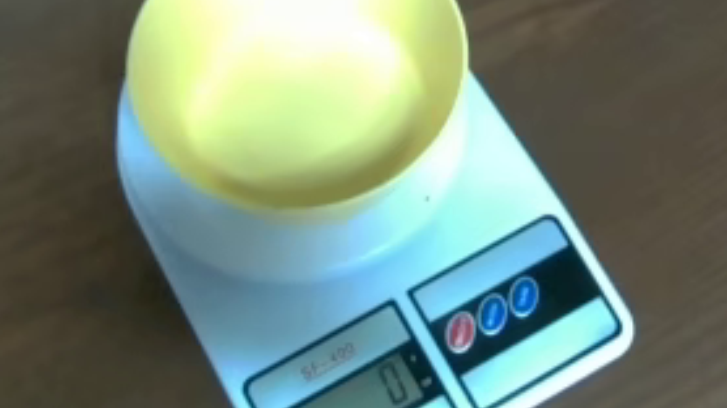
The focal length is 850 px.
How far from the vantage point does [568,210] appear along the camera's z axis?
36.6 cm

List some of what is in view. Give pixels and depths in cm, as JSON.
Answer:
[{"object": "scale", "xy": [558, 328], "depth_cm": 32.9}]

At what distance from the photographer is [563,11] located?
40.4 cm

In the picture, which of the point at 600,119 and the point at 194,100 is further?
the point at 600,119

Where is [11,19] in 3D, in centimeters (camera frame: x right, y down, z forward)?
(-16.8, -8.8, 41.1)

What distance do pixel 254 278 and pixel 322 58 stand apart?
0.09 m

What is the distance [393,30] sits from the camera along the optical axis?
343 mm

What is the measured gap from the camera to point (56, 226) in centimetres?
36.9

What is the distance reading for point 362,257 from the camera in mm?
323

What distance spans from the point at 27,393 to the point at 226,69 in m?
0.15

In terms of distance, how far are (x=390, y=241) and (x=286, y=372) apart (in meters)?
0.06

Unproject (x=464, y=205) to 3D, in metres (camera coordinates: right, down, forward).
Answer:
(0.040, 0.001, 0.343)

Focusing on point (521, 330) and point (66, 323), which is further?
point (66, 323)

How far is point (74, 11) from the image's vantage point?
0.41 metres

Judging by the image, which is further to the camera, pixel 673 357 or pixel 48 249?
pixel 48 249

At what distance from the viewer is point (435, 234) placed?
339 millimetres

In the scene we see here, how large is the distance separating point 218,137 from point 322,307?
0.256 feet

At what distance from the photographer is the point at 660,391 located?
1.097 feet
